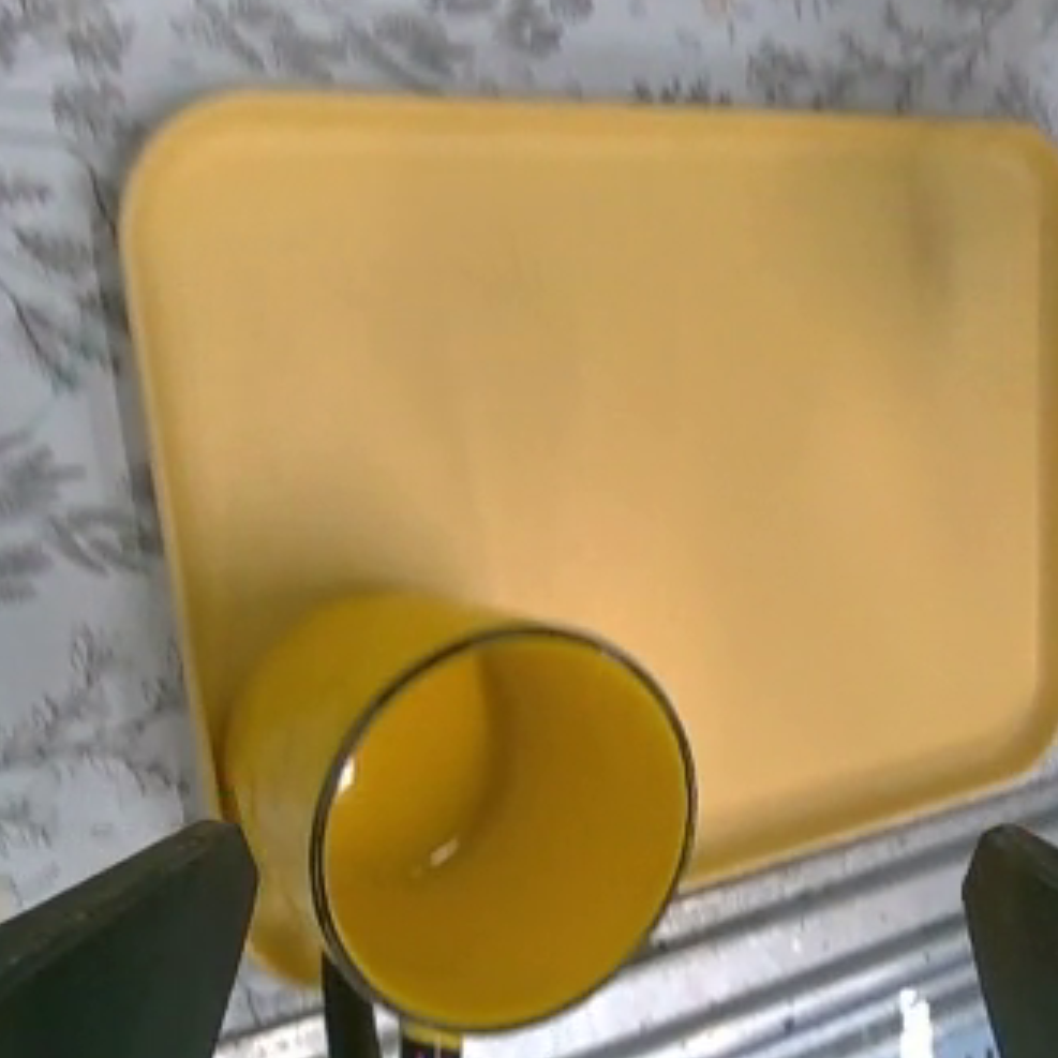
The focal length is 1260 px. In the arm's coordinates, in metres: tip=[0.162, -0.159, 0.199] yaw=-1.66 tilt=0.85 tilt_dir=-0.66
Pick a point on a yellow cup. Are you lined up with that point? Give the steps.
Yellow cup: at (458, 779)
Spot straight below the gripper: (217, 635)
Error right in the image ≈ 0.058 m
Error up in the image ≈ -0.043 m
Image right, in the arm's axes = (cos(yaw), sin(yaw)) = (cos(-1.66), sin(-1.66)) = (-0.089, -0.996)
Image up, in the arm's axes = (-sin(yaw), cos(yaw)) = (0.996, -0.089)
Move = error right * image right + error up * image up = 0.058 * (-0.089, -0.996) + (-0.043) * (0.996, -0.089) = (-0.048, -0.054) m
Goal = tip + move = (0.162, -0.159) + (-0.048, -0.054) = (0.114, -0.213) m
Length of the move = sqrt((-0.048)^2 + (-0.054)^2) = 0.072 m
Lined up (within 0.02 m)? 0.072 >= 0.02, so no
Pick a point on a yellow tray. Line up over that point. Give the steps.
Yellow tray: at (709, 387)
Spot straight below the gripper: (217, 635)
Error right in the image ≈ 0.143 m
Error up in the image ≈ 0.062 m
Image right, in the arm's axes = (cos(yaw), sin(yaw)) = (cos(-1.66), sin(-1.66)) = (-0.089, -0.996)
Image up, in the arm's axes = (-sin(yaw), cos(yaw)) = (0.996, -0.089)
Move = error right * image right + error up * image up = 0.143 * (-0.089, -0.996) + 0.062 * (0.996, -0.089) = (0.049, -0.148) m
Goal = tip + move = (0.162, -0.159) + (0.049, -0.148) = (0.211, -0.307) m
Length of the move = sqrt(0.049^2 + (-0.148)^2) = 0.156 m
Lined up before moving (within 0.02 m)? 0.156 >= 0.02, so no
